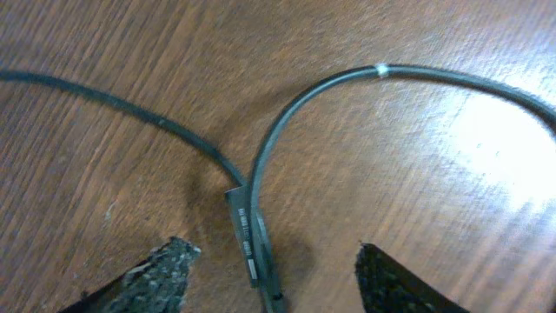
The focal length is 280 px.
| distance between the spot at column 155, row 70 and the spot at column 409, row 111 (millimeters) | 105 |
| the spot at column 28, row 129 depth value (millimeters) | 114 |
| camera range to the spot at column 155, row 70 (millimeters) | 114 |
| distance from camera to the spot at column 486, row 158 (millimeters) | 115 |
